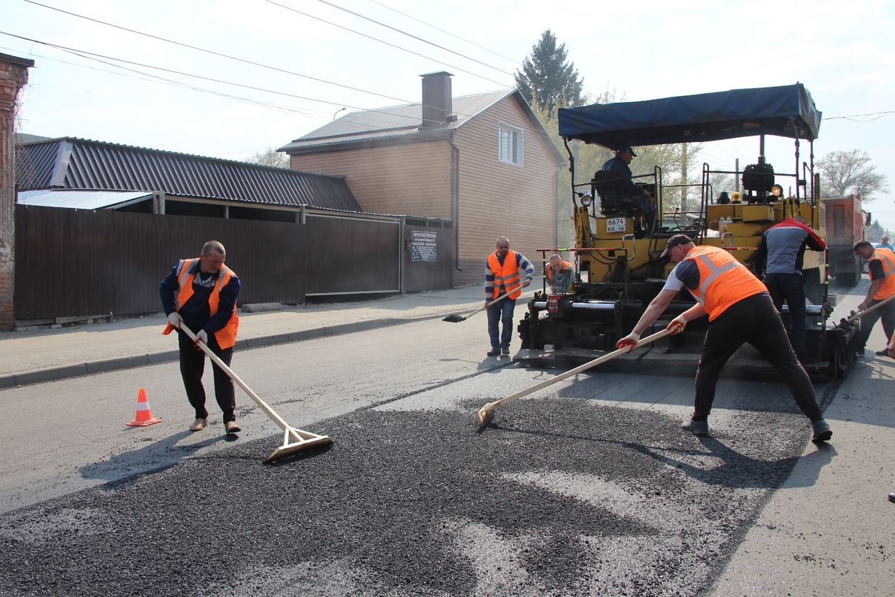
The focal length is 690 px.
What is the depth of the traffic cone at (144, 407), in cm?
588.7
